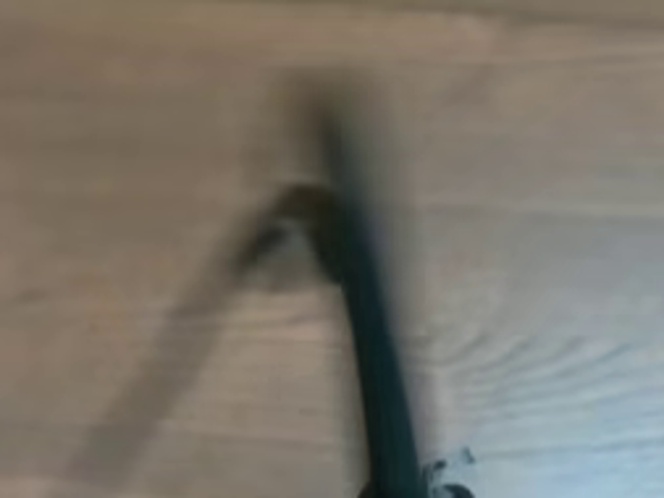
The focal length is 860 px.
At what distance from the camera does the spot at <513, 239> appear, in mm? 583 millimeters
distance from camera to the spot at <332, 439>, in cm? 54.6 centimeters
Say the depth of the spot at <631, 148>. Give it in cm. 60.0 centimeters
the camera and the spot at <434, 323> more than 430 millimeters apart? Yep
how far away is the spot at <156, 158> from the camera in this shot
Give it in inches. 25.0 inches
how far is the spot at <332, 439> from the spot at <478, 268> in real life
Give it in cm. 14.9 centimeters
